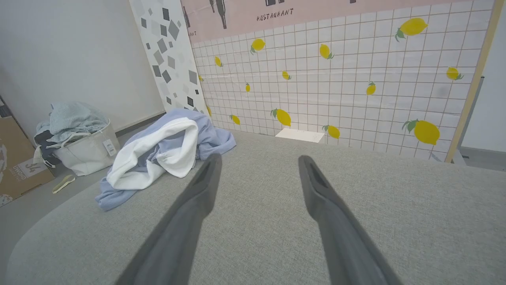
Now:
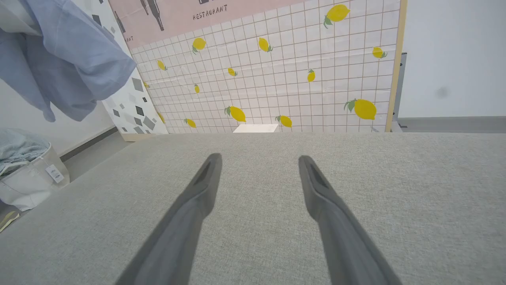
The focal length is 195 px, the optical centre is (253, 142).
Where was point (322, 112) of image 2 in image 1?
[376, 128]
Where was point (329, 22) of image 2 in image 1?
[402, 35]
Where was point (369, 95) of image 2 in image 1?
[434, 118]
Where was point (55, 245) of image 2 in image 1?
[129, 216]
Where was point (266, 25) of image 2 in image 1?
[331, 32]
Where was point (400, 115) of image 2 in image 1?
[464, 144]
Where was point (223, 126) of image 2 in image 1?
[266, 128]
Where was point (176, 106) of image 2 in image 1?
[224, 102]
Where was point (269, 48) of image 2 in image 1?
[330, 55]
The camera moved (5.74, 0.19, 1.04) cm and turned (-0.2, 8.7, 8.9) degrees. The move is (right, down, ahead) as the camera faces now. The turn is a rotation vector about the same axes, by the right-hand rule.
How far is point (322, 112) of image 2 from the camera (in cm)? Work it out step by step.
Same point in image 1: (376, 128)
Lens distortion: small
Without the rotation = (376, 128) rotated by (0.2, -8.7, -8.9) degrees = (335, 113)
Parallax in x = 335 - 322 = 13 px
Pixels from centre = 335 - 253 = 82 px
Depth = (focal length * move right - pixels from centre * move ahead) / parallax = (195 * 5.74 - 82 * 1.04) / 13 = (1119.3 - 85.28) / 13 = 1034.02 / 13 = 79.5 cm
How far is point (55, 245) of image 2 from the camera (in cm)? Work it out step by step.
Same point in image 1: (129, 216)
Lens distortion: too large to triangulate
Estimated depth: about 24.4 cm
